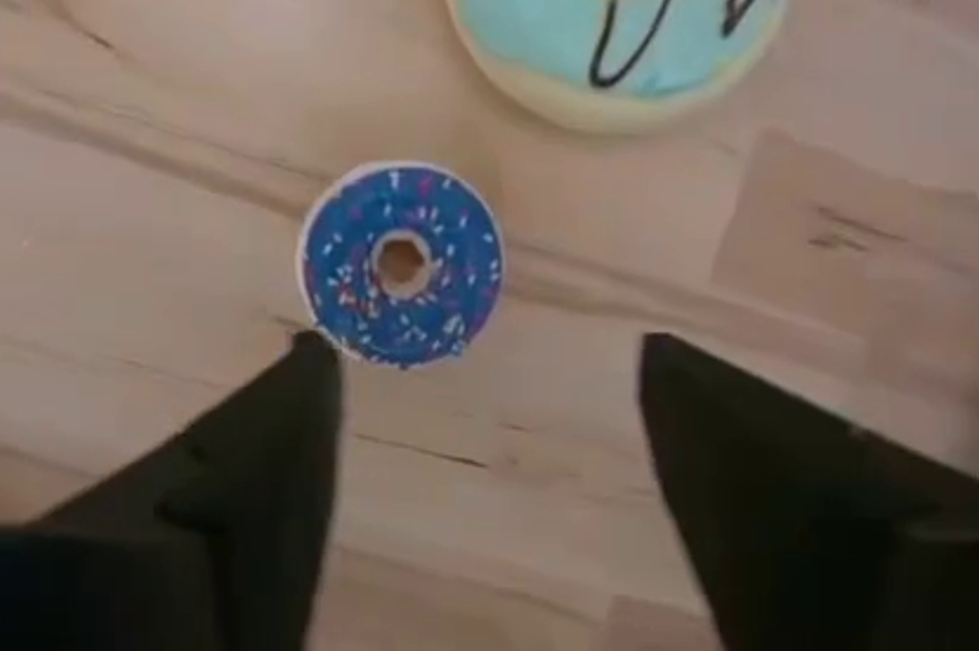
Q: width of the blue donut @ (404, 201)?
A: 45 millimetres
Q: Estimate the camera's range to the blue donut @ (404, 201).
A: 171 millimetres
